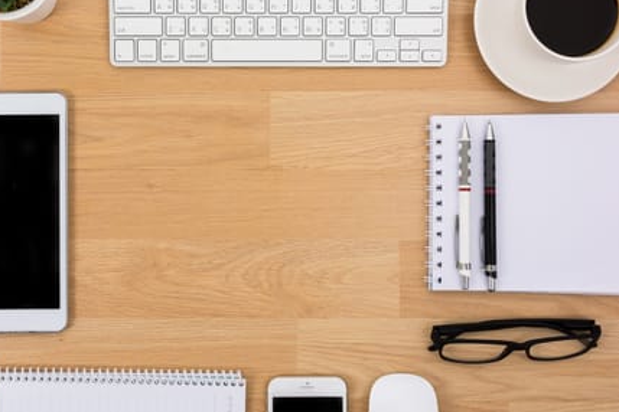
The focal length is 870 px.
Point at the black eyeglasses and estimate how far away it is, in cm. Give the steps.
Location: (501, 349)
Edges: (429, 347), (600, 334)
Size in the image = sqrt((600 - 429)^2 + (347 - 334)^2) = 171 px
True size ≈ 14.6 cm
Distance from the camera = focal length * true size / size in the image = 870 * 14.6 / 171 = 74.3 cm
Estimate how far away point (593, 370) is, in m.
0.74
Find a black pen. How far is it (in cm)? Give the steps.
Location: (489, 208)
Edges: (489, 121), (491, 290)
Size in the image = sqrt((491 - 489)^2 + (290 - 121)^2) = 169 px
True size ≈ 14.0 cm
Distance from the camera = focal length * true size / size in the image = 870 * 14.0 / 169 = 72.1 cm
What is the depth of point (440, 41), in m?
0.73
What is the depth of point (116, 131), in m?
0.74
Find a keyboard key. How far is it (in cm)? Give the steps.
Location: (267, 51)
Edges: (212, 51), (321, 51)
Size in the image = 321 - 212 = 109 px
True size ≈ 9.1 cm
Distance from the camera = focal length * true size / size in the image = 870 * 9.1 / 109 = 72.6 cm
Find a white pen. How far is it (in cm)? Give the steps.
Location: (463, 209)
Edges: (463, 288), (465, 121)
Size in the image = sqrt((465 - 463)^2 + (288 - 121)^2) = 167 px
True size ≈ 14.0 cm
Distance from the camera = focal length * true size / size in the image = 870 * 14.0 / 167 = 72.9 cm
